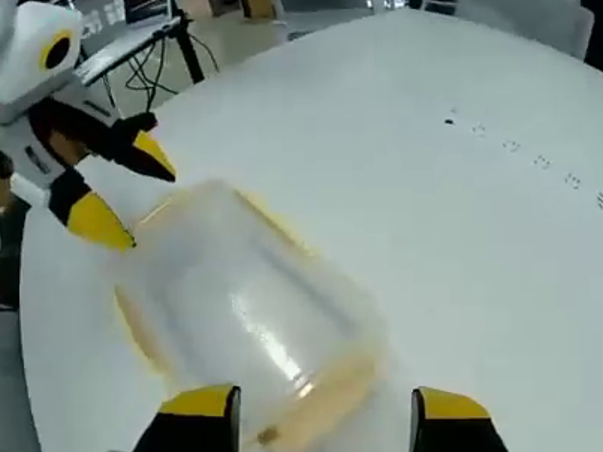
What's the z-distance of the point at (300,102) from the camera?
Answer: approx. 17.3in
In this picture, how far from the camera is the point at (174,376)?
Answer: approx. 8.3in
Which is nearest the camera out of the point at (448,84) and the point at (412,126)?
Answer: the point at (412,126)
